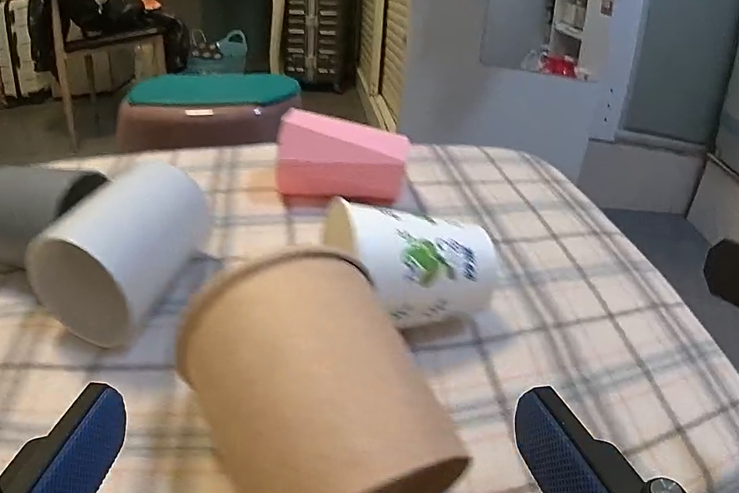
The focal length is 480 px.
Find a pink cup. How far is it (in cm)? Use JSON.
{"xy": [337, 164], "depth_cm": 34.6}
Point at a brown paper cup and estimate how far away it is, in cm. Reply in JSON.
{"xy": [322, 390], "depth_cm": 13.3}
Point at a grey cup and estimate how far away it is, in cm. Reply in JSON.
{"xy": [20, 210], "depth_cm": 25.3}
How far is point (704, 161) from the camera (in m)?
1.319
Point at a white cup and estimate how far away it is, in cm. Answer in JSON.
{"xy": [121, 258], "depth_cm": 21.5}
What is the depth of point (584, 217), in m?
0.368
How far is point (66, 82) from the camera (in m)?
1.572
